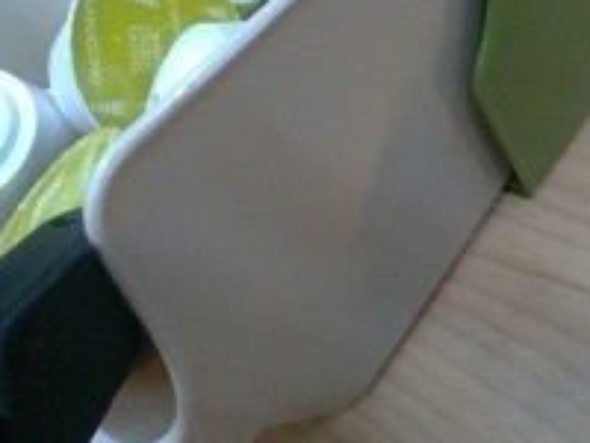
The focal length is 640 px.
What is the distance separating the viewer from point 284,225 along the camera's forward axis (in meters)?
0.105

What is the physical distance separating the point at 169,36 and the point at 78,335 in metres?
0.093

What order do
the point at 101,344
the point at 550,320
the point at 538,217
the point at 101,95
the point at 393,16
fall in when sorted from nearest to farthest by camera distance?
the point at 101,344 → the point at 393,16 → the point at 101,95 → the point at 550,320 → the point at 538,217

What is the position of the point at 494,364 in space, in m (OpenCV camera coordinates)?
(0.053, 0.038, 0.167)

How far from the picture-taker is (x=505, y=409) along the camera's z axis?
0.159m

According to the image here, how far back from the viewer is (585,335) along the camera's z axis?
16.6 centimetres

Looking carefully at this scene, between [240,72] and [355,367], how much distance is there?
0.097 m

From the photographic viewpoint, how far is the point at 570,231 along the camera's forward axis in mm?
187

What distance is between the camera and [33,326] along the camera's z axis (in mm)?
66

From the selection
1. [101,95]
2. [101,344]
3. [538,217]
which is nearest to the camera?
[101,344]

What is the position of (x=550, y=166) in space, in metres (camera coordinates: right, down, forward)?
(0.081, -0.017, 0.199)

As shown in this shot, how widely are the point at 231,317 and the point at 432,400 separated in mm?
83

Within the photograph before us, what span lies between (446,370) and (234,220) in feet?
0.320

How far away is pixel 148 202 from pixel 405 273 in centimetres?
9.5

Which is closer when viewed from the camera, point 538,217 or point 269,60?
point 269,60

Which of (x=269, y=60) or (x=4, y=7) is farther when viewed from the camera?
(x=4, y=7)

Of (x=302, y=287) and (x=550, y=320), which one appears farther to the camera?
(x=550, y=320)

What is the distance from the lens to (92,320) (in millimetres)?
78

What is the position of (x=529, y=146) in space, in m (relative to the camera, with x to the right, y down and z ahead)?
(0.066, -0.021, 0.177)

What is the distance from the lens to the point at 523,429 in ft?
0.508

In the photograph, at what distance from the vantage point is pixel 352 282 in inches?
5.42

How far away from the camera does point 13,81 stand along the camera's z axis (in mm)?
158

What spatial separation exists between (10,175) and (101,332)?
83 millimetres
